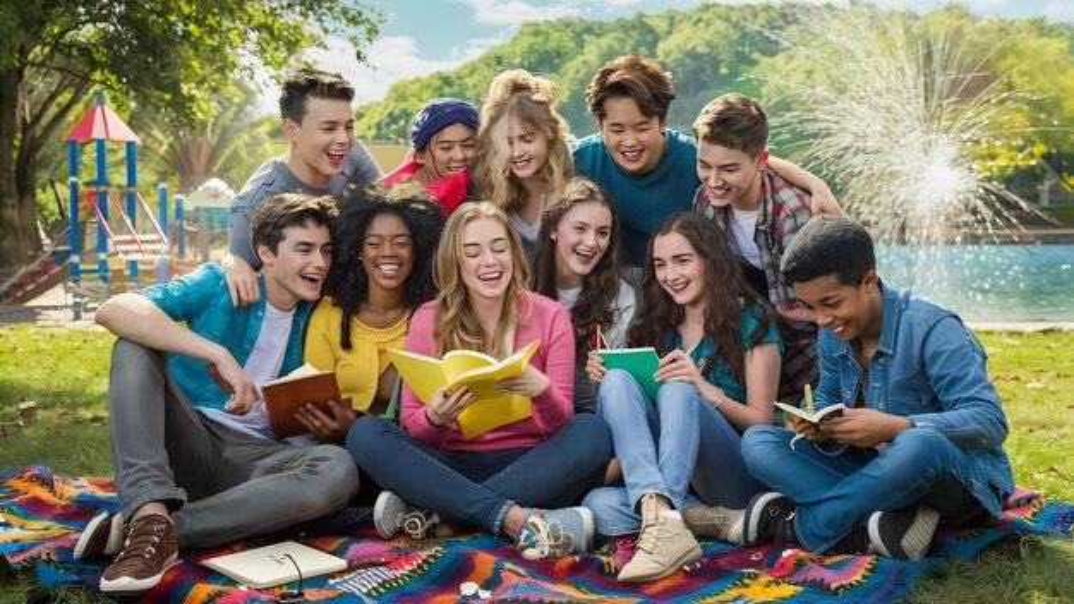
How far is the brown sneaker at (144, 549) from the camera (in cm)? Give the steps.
Edge pixels: (165, 515), (124, 595)
Physical size across the line of sight: about 24.8 cm
Apparent size = sqrt((165 - 124)^2 + (595 - 515)^2) = 90 px
Focal length: about 1270 px
Distance = focal length * physical size / apparent size = 1270 * 24.8 / 90 = 350.0 cm
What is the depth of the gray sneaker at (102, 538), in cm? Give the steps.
Edge pixels: (77, 539), (124, 539)
Physical size across the line of sight: about 13.9 cm
Apparent size = 124 - 77 = 47 px
Distance = focal length * physical size / apparent size = 1270 * 13.9 / 47 = 375.6 cm
